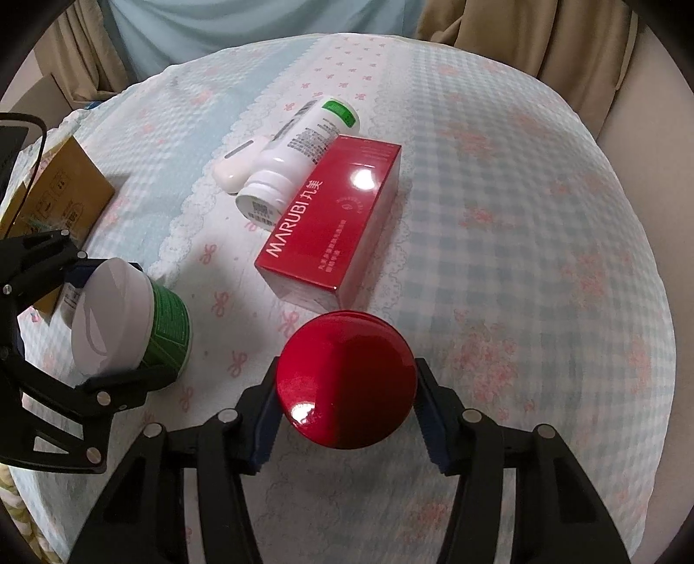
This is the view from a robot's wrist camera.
Camera distance of the surface at column 531, row 365?

~11.7 cm.

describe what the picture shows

A black gripper is at a cloth-covered table with a red box, white bottles and a cardboard box on it, while a second black gripper at the left is by a white-lidded green container.

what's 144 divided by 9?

144 divided by 9 is 16.

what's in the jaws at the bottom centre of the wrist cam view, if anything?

The jaws are around a round, shiny red object that looks like a lid or cap.

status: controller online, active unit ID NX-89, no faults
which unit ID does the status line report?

The active unit ID is NX-89.

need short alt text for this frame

Wrist-camera view of black grippers and several containers on a patterned tablecloth.

How far is the surface at column 391, row 468 from me, looking through this camera?

~10.7 cm.

Tell me how far into the scene the glossy red rectangular carton at pixel column 334, row 221 sits, measured from the camera.

~11.5 cm.

Who's closer to the camera, the surface at column 155, row 187 or the surface at column 429, row 474?

The surface at column 429, row 474.

